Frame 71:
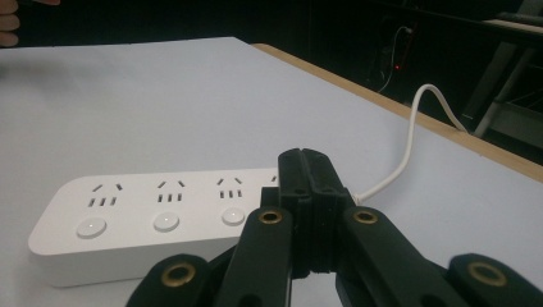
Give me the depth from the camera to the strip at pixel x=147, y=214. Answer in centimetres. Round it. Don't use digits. Eighteen centimetres
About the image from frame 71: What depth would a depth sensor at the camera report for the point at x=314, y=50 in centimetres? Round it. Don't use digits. One hundred sixty-two centimetres
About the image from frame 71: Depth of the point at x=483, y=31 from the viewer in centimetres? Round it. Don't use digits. One hundred three centimetres
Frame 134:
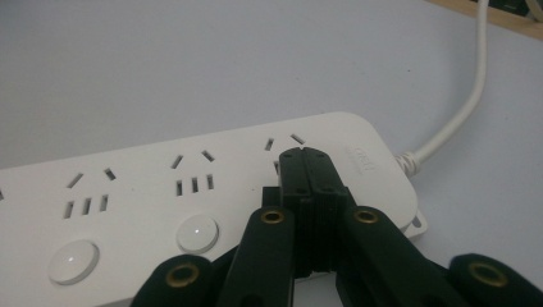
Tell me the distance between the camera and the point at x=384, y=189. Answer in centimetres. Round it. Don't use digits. Eleven centimetres
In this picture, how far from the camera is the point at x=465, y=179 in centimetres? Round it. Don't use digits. Fifteen centimetres
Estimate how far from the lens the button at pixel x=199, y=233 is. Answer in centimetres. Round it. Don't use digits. Ten centimetres
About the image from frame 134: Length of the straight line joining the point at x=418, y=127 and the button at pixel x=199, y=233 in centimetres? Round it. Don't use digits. Fifteen centimetres
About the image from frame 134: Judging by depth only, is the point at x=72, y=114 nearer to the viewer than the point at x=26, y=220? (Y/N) N
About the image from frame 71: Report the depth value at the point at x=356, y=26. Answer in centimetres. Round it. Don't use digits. One hundred eighty-four centimetres
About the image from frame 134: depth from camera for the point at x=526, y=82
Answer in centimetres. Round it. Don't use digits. Twenty-one centimetres
